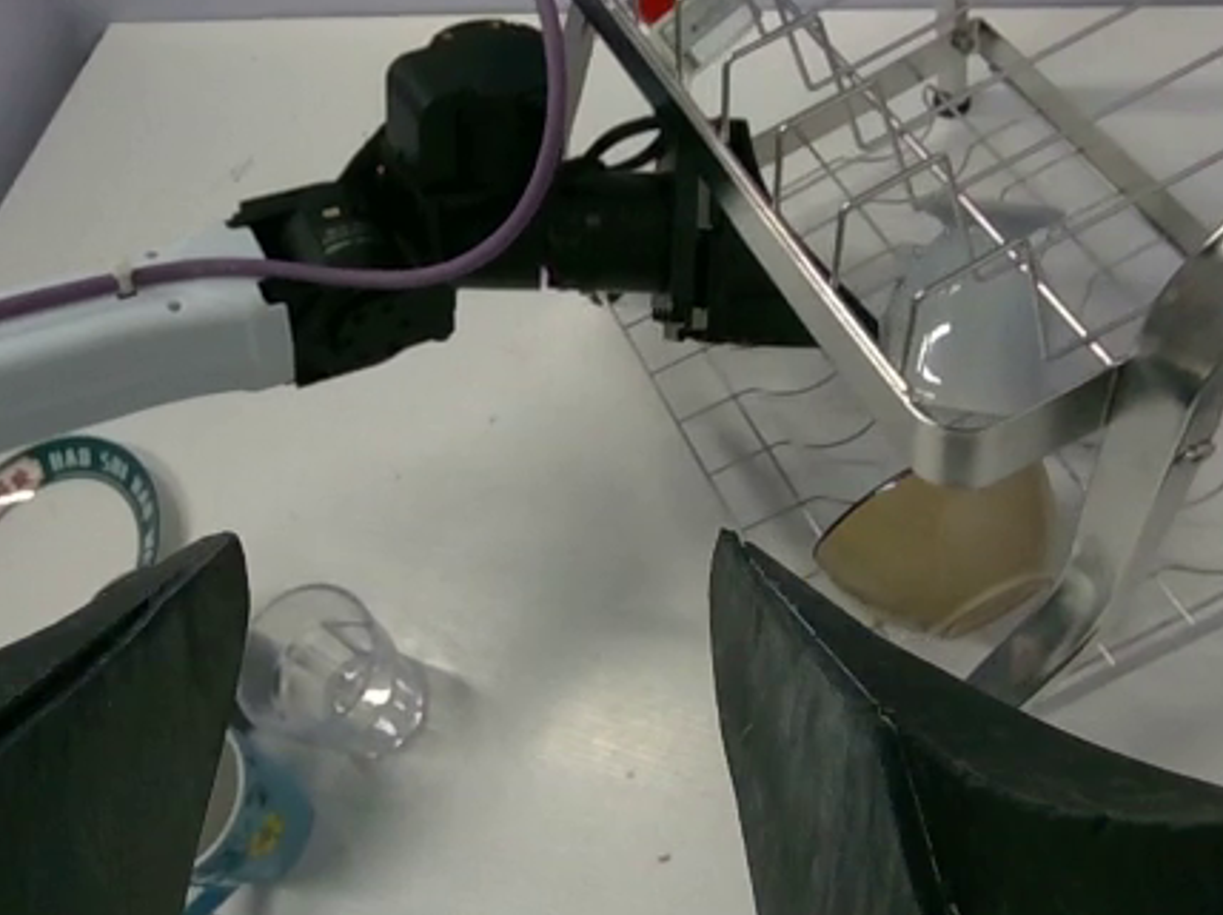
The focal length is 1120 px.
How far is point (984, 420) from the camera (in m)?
0.250
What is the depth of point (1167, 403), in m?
0.230
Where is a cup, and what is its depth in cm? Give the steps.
Location: (329, 682)
Endpoints: (318, 741), (357, 598)
Apparent span = √((357 − 318)² + (741 − 598)²) = 148 px
Actual span ≈ 8.3 cm
Distance = focal length × actual span ÷ apparent span = 1120 × 8.3 ÷ 148 = 62.8 cm
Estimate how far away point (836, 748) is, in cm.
8.9
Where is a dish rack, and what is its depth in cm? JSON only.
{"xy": [1113, 64], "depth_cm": 70.9}
